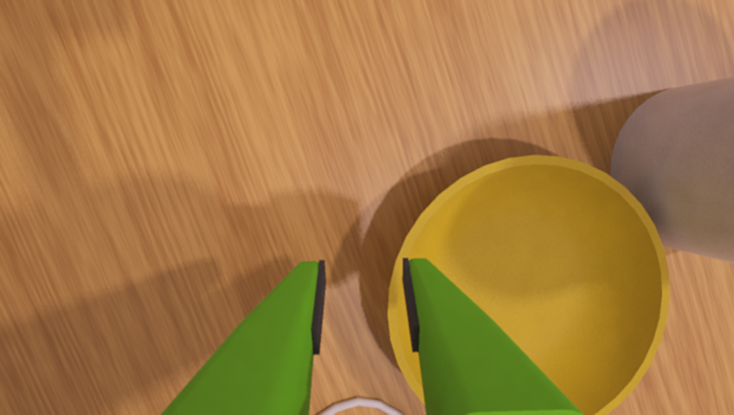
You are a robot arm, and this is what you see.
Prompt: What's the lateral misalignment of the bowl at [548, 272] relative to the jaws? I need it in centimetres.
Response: Right 7.2 cm.

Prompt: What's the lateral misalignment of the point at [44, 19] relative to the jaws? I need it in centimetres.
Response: Left 10.5 cm.

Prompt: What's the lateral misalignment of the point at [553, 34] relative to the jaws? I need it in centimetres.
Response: Right 7.2 cm.

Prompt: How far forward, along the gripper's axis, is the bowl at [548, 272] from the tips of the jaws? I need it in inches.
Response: 1.7 in.

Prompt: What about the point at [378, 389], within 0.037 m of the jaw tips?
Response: Nope.

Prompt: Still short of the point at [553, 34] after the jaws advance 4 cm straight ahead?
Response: Yep.

